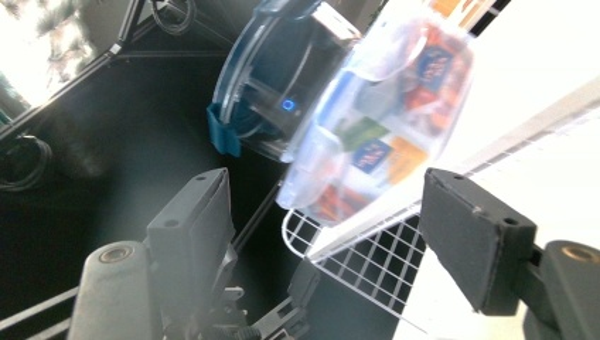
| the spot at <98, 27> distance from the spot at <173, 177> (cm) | 247.7 |
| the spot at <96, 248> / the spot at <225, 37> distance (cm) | 111.0 |
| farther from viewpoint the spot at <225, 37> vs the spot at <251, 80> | spot at <225, 37> |
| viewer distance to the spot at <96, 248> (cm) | 115.4 |
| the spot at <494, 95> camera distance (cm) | 15.5 |
